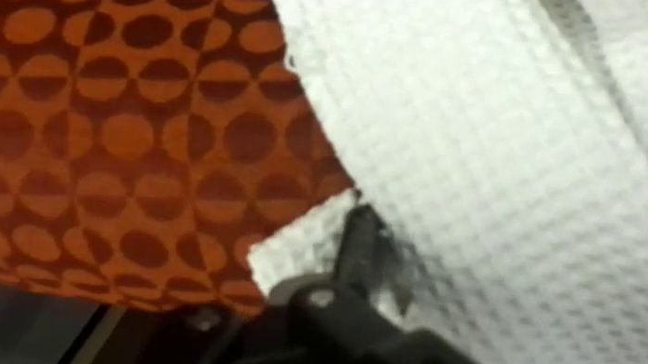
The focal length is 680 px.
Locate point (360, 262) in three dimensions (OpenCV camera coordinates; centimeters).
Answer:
(0.7, 1.6, 13.2)

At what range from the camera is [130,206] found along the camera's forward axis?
0.175 metres

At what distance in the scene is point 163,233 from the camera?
175 mm

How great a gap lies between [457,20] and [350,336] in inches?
2.65

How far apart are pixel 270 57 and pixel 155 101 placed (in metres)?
0.030

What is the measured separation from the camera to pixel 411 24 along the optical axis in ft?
0.455

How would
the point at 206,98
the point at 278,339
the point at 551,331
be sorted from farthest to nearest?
the point at 206,98 > the point at 551,331 > the point at 278,339

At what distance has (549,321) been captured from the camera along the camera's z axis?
13.9 cm

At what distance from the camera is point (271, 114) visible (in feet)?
0.541

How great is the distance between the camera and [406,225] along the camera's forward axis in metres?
0.143

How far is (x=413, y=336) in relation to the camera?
99mm

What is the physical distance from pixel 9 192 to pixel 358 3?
0.101 m

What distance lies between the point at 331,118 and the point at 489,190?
3.8 cm

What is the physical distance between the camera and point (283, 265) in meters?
0.153

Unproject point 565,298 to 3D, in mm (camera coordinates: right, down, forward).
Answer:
(49, 24, 135)

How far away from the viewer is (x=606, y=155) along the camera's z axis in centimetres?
12.4

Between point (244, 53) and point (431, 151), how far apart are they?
60mm

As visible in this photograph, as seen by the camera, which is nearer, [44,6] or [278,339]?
[278,339]

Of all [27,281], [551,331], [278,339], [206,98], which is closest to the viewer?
[278,339]

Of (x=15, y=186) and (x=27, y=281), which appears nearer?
(x=15, y=186)

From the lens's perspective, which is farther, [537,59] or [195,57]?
[195,57]

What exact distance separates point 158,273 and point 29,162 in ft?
0.135

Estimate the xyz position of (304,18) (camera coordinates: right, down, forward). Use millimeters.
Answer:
(-4, -36, 149)
